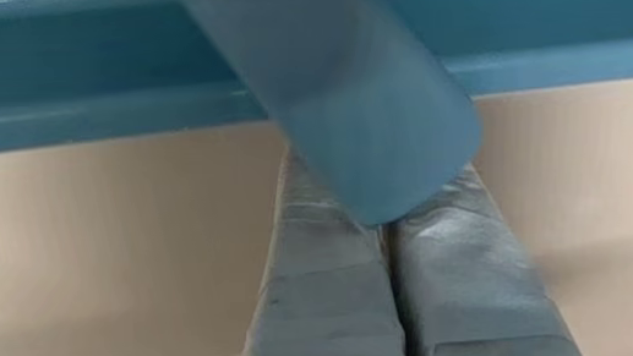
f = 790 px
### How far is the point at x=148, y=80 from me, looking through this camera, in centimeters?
9

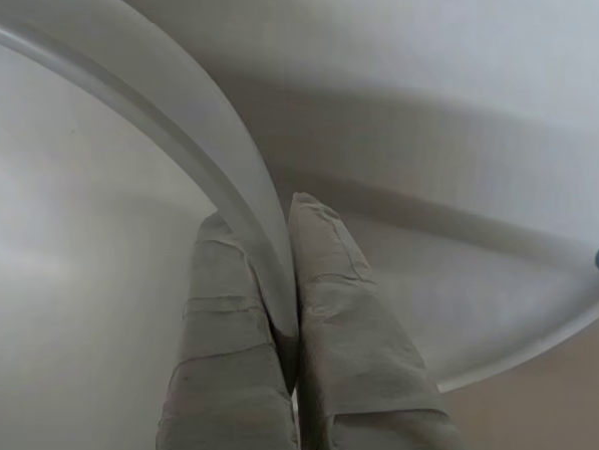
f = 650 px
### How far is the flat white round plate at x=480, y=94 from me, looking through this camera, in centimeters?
19

